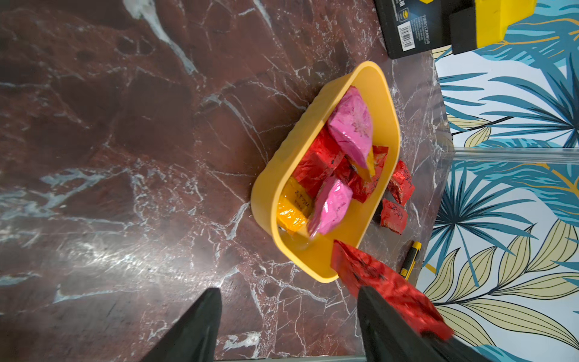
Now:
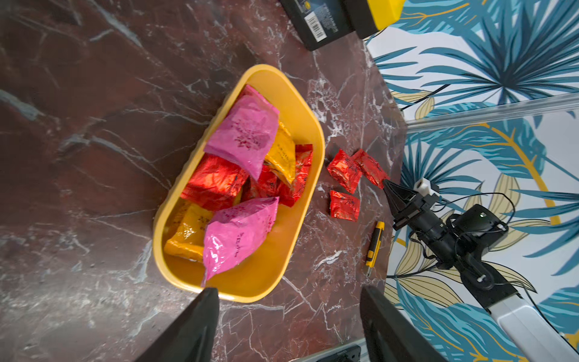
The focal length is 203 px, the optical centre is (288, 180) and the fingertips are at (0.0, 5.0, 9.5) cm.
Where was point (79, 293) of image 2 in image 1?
[189, 235]
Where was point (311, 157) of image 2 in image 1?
[384, 159]
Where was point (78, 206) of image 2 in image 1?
[203, 157]
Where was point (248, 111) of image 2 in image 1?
[356, 101]
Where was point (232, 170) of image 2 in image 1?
[330, 153]
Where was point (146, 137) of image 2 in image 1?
[259, 109]
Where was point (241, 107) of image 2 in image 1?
[353, 97]
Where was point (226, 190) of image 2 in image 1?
[322, 171]
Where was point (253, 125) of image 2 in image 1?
[360, 116]
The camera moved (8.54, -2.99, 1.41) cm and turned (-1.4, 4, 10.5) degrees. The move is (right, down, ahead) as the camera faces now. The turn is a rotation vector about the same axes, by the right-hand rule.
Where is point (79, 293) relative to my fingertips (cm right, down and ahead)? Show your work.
Match in image 1: (189, 235)
Lens distortion: small
With the camera's turn undone = (189, 235) rotated by (1.4, -4, -10.5) degrees = (183, 250)
Disparity in x = 183 - 79 = 104 px
Pixels from centre = 183 - 288 = -105 px
Depth = (focal length * move right - pixels from centre * move ahead) / disparity = (203 * 8.54 - (-105) * 1.41) / 104 = (1733.62 - (-148.05)) / 104 = 1881.67 / 104 = 18.1 cm
Right of the camera ≈ -18.7 cm
Down from the camera ≈ 9.5 cm
Offset = (right, down, depth) - fingertips = (-18.7, 9.5, 18.1) - (0.0, 5.0, 9.5) = (-18.7, 4.5, 8.6) cm
Between the fingers? no
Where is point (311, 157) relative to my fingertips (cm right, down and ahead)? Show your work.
Match in image 1: (384, 159)
Lens distortion: small
With the camera's turn undone = (384, 159) rotated by (1.4, -4, -10.5) degrees = (362, 139)
Disparity in x = 362 - 311 = 51 px
Pixels from centre = 362 - 288 = 74 px
Depth = (focal length * move right - pixels from centre * move ahead) / disparity = (203 * 8.54 - 74 * 1.41) / 51 = (1733.62 - 104.34) / 51 = 1629.28 / 51 = 31.9 cm
Right of the camera ≈ 3.6 cm
Down from the camera ≈ -3.4 cm
Offset = (right, down, depth) - fingertips = (3.6, -3.4, 31.9) - (0.0, 5.0, 9.5) = (3.6, -8.4, 22.4) cm
Between the fingers? no
